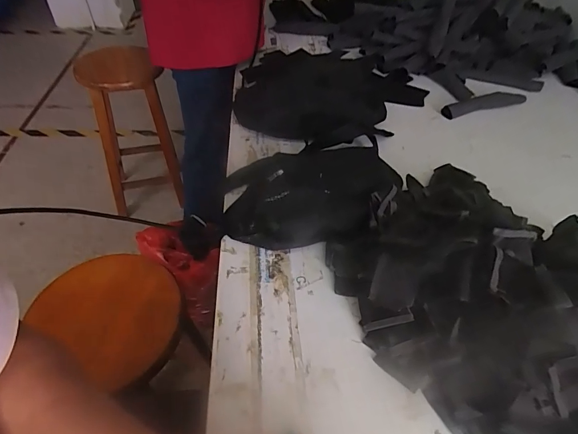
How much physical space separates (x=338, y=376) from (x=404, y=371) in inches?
2.62

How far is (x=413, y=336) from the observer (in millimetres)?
384

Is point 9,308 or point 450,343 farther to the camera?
point 450,343

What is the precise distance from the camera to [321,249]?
496mm

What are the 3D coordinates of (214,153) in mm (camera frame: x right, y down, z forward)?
(-217, -182, 1052)

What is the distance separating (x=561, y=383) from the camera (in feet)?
1.137

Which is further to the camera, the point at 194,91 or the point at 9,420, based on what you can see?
the point at 194,91

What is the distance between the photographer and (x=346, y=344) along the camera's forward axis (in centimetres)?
41.6

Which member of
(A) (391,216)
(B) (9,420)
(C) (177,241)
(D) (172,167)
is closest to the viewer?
(B) (9,420)

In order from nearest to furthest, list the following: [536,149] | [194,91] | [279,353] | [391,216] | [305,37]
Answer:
[279,353] → [391,216] → [536,149] → [194,91] → [305,37]

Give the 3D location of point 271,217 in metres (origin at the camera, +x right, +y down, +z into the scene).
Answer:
(-0.023, 0.001, 0.465)

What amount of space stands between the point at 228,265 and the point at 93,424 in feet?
0.857

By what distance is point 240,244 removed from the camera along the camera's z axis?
1.633 ft

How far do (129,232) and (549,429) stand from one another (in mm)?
1529

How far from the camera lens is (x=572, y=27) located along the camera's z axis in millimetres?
992

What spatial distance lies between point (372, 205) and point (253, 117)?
0.390 m

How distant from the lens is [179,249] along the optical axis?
120.5 centimetres

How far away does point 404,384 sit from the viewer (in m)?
0.383

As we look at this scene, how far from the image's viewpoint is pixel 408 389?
38.1cm

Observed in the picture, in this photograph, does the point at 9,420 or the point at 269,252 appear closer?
the point at 9,420

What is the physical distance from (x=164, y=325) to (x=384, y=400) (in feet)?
1.279

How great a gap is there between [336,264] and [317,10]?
3.579 feet

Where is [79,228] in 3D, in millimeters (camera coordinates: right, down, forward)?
(-903, 51, 1539)
